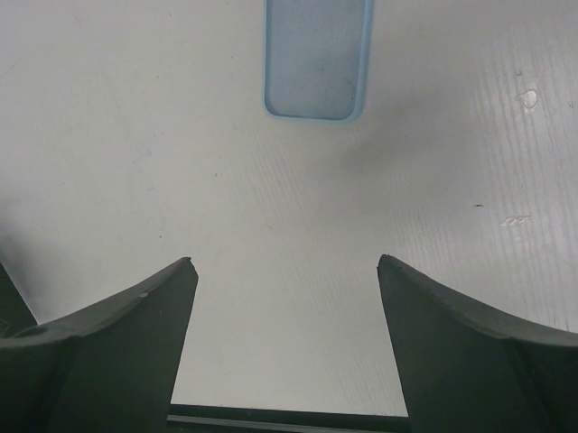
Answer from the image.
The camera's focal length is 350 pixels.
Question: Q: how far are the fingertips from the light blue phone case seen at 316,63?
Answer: 16.8 cm.

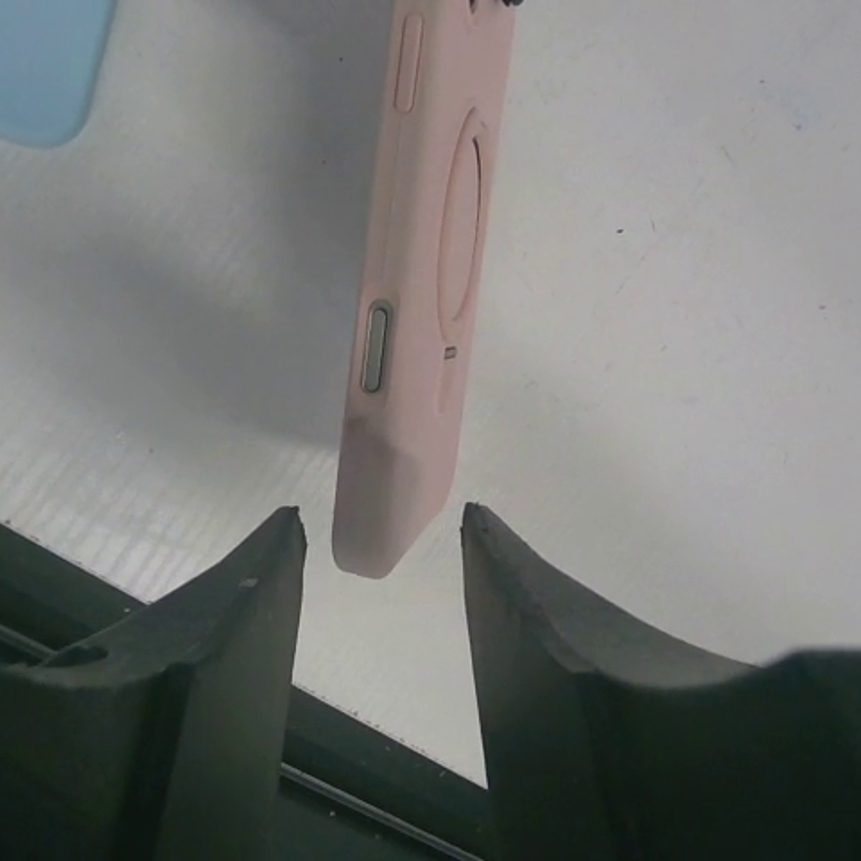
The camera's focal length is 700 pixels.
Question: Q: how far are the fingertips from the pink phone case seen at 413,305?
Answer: 4.6 cm.

